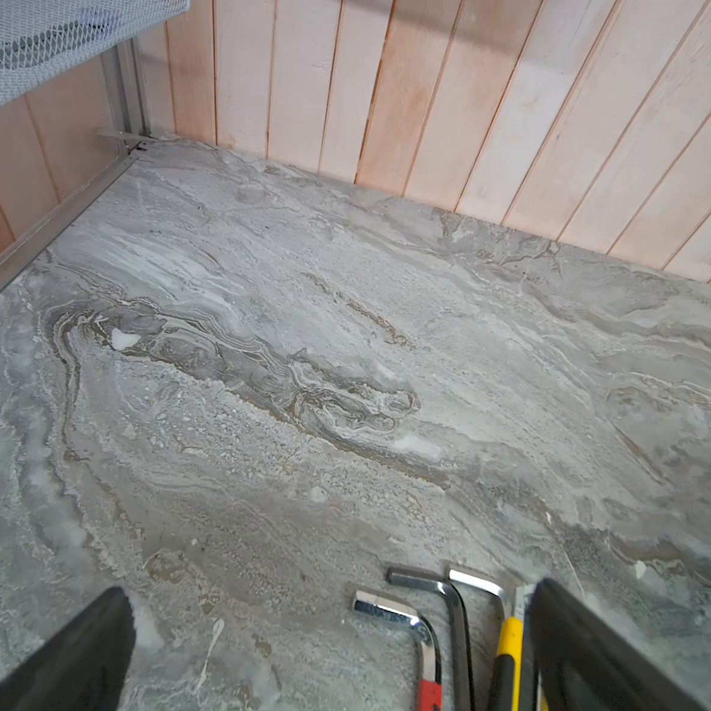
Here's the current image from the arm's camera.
The hex keys at (x=420, y=621): still ahead of the fingertips after they advance 12 cm in the direction they face? True or false? false
What's the horizontal offset of the hex keys at (x=420, y=621) from the tool tip in this view? In cm, please. Just about 5.1 cm right.
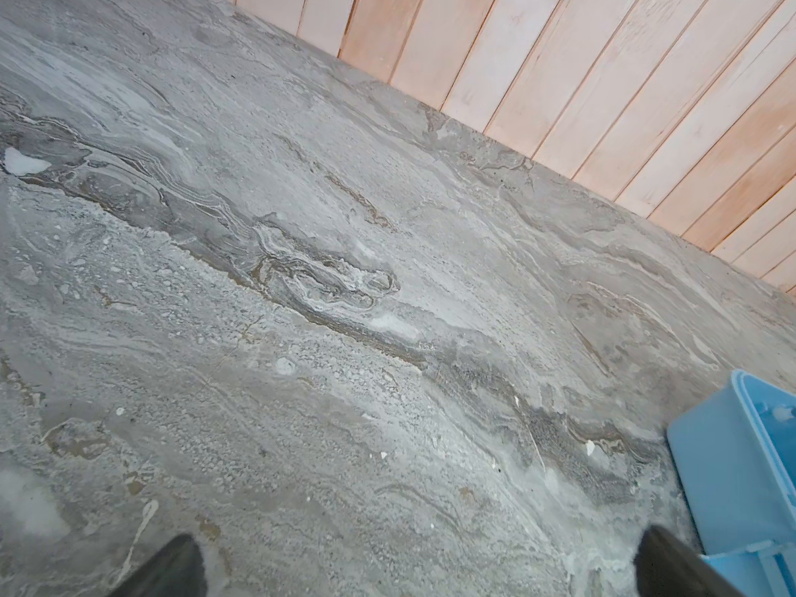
The box at (x=758, y=511): still ahead of the fingertips after they advance 20 cm in the direction they face? True or false? false
What's the horizontal offset of the box at (x=758, y=511) from the tool tip in this view? In cm, please. Just about 20.9 cm right.
